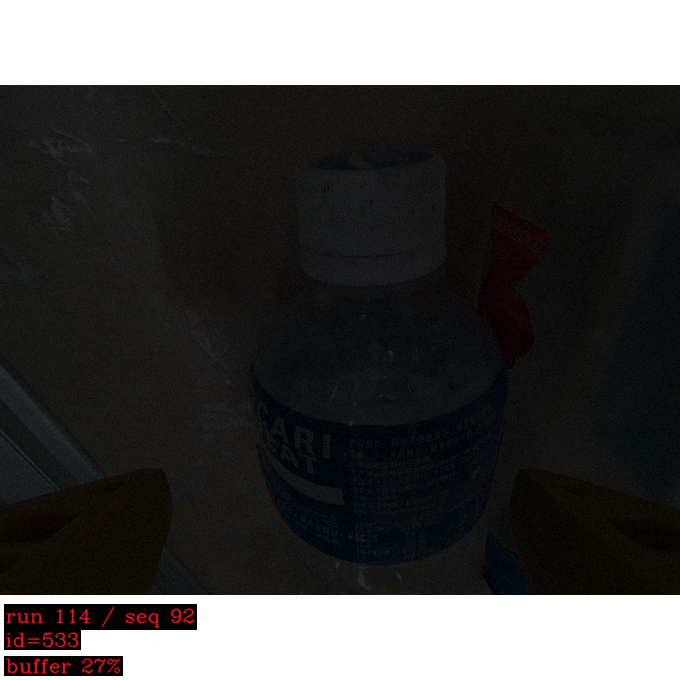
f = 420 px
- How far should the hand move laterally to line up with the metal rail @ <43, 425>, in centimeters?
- Left by 10.4 centimeters
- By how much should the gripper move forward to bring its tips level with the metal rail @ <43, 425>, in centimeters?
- 4.6 centimeters
